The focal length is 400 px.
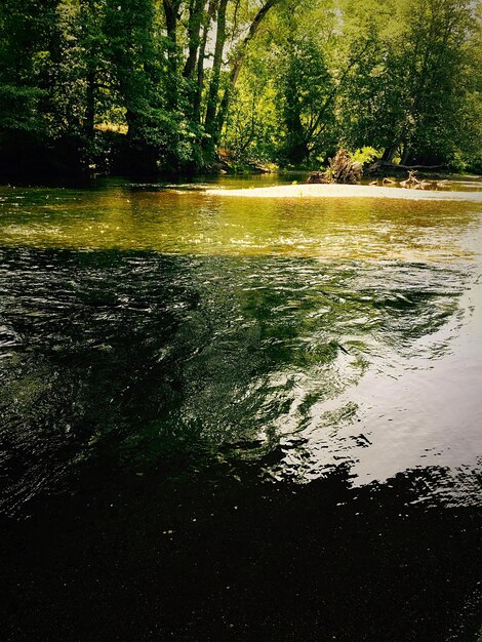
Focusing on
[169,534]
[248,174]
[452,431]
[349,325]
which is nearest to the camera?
[169,534]

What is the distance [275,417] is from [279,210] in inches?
356

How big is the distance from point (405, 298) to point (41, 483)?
3915mm

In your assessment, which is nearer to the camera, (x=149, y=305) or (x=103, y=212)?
(x=149, y=305)

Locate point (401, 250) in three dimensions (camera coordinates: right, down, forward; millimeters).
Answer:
(2700, -1182, 6664)

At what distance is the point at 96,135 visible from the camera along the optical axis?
60.6ft

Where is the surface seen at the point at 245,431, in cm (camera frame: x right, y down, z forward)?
(3, 63, 226)

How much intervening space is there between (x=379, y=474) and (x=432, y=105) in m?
39.8

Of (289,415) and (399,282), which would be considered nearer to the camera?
(289,415)

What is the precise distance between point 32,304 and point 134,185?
45.2ft

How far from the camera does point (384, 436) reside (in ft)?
7.38

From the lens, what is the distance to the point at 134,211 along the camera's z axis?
9.59 m

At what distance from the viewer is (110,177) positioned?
19781 millimetres

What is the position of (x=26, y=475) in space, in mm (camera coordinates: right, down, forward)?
(-1025, 736, 1890)

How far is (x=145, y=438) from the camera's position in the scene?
217cm

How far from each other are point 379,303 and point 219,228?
15.0ft

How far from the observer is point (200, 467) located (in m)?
1.98

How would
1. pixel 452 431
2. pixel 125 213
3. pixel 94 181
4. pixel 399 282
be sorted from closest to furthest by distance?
1. pixel 452 431
2. pixel 399 282
3. pixel 125 213
4. pixel 94 181

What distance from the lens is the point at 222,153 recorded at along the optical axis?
3481cm

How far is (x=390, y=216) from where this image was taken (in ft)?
34.0

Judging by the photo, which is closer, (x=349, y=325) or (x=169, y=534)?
(x=169, y=534)

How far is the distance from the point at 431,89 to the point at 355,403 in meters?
39.3

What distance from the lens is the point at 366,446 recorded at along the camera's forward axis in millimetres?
2164
